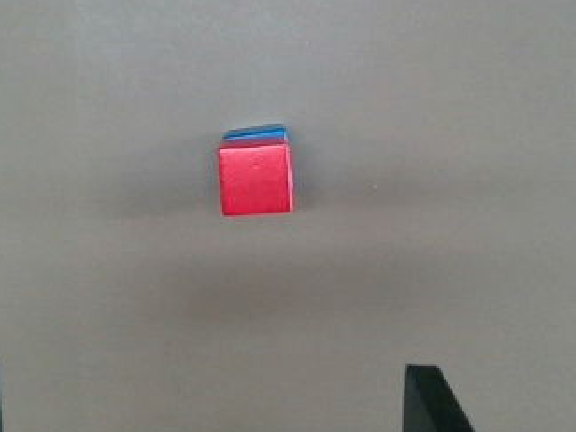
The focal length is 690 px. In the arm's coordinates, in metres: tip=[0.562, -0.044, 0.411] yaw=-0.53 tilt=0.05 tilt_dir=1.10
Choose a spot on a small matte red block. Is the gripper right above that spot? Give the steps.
Small matte red block: at (255, 169)
Going straight down, the gripper lands at: (235, 185)
Offset right in the image: about 0.015 m
Offset up in the image: about 0.011 m
Image right, in the arm's axes = (cos(yaw), sin(yaw)) = (cos(-0.53), sin(-0.53)) = (0.863, -0.506)
Image up, in the arm's axes = (-sin(yaw), cos(yaw)) = (0.506, 0.863)
Move = offset right * image right + offset up * image up = 0.015 * (0.863, -0.506) + 0.011 * (0.506, 0.863) = (0.019, 0.002) m
Target = tip + move = (0.562, -0.044) + (0.019, 0.002) = (0.581, -0.042) m
Length of the move = sqrt(0.019^2 + 0.002^2) = 0.019 m
Lined up (within 0.02 m)? 0.019 < 0.02, so yes
